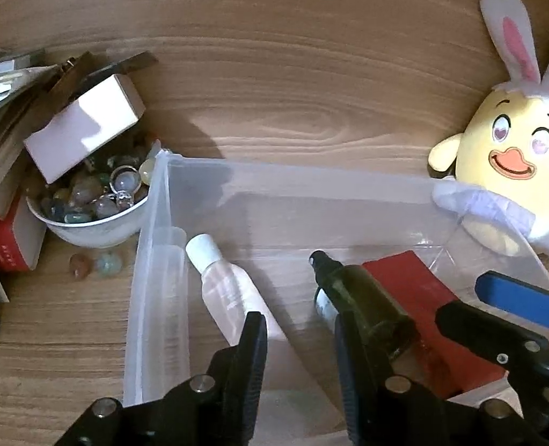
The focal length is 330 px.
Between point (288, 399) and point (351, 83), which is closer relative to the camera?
point (288, 399)

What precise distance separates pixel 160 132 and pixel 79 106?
0.102 metres

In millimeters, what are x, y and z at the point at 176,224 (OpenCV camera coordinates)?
(-67, 0, 219)

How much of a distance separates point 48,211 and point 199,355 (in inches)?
5.12

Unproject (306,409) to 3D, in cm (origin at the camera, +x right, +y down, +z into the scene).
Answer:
(1.5, 9.9, 15.5)

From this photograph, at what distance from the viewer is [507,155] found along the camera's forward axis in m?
0.239

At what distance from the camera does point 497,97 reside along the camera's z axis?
0.839ft

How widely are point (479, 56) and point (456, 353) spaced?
29.3 centimetres

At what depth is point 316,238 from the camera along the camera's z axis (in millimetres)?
250

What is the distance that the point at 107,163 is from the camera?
198mm

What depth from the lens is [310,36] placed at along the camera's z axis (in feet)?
0.763

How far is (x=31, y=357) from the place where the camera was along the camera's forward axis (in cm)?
15.2

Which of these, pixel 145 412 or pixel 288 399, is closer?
pixel 145 412

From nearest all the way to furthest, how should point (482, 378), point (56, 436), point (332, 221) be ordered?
point (56, 436) → point (482, 378) → point (332, 221)

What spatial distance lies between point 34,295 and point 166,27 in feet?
0.693

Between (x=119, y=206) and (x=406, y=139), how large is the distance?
286 millimetres

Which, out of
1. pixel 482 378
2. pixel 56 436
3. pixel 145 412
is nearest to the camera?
pixel 145 412

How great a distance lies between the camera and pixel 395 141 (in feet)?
1.069

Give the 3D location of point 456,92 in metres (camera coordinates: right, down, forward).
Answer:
(0.191, -0.144, 0.294)

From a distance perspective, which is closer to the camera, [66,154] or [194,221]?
[66,154]

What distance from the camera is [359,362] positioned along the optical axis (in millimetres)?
83

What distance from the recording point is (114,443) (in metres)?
0.055

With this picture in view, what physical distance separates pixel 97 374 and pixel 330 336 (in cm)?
14.8
